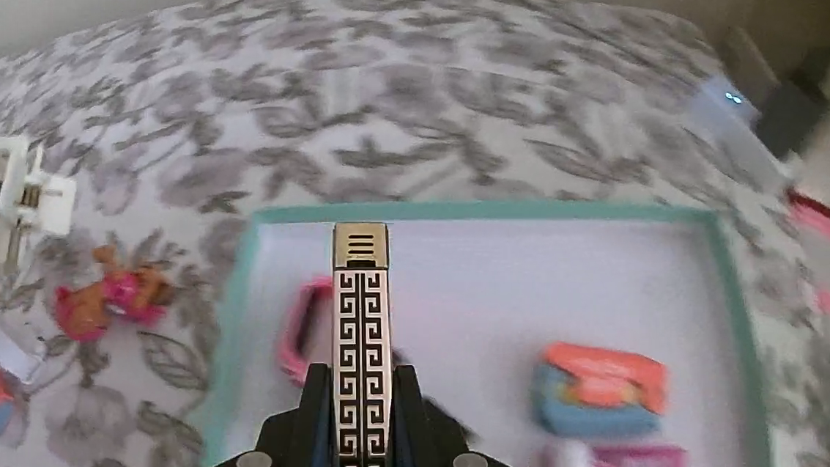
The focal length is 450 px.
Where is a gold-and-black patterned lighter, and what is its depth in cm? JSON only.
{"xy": [361, 448], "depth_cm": 10.1}
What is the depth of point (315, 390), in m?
0.104
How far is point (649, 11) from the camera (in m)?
0.385
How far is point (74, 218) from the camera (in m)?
0.326
